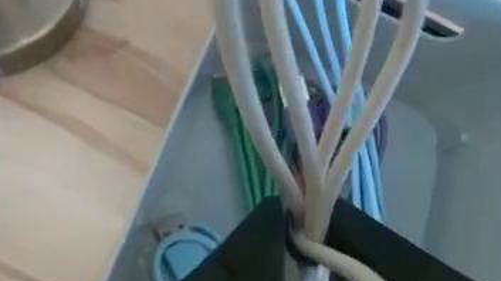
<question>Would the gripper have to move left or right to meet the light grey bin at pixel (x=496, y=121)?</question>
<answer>right</answer>
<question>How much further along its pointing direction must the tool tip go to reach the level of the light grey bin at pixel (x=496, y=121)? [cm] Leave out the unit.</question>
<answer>9.9</answer>
